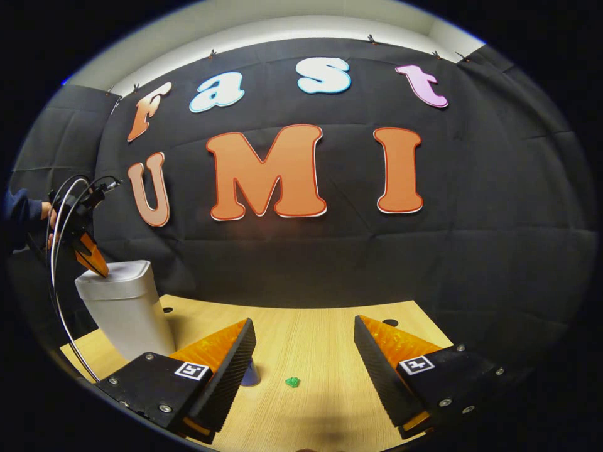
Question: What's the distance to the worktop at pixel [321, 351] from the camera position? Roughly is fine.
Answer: 44 centimeters from the camera.

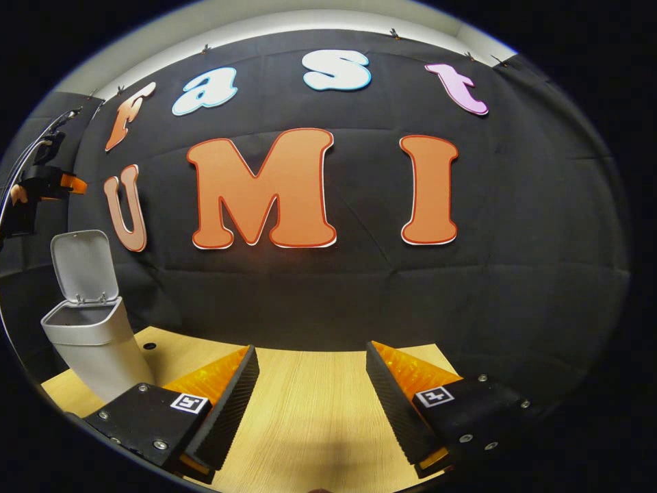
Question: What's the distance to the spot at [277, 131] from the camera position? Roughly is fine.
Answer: 45 centimeters from the camera.

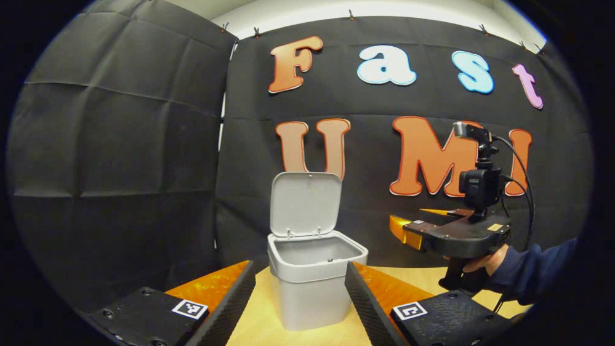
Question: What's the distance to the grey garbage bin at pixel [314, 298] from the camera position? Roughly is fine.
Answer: 38 centimeters from the camera.

